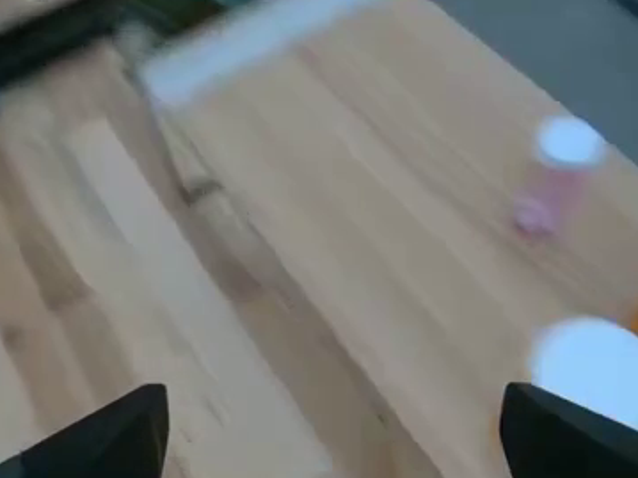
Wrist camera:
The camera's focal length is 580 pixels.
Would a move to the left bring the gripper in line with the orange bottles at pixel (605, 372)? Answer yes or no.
No.
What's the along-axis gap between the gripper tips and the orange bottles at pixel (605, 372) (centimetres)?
8.6
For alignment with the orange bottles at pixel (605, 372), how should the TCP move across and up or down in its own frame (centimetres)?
right: 10.4, down: 3.6
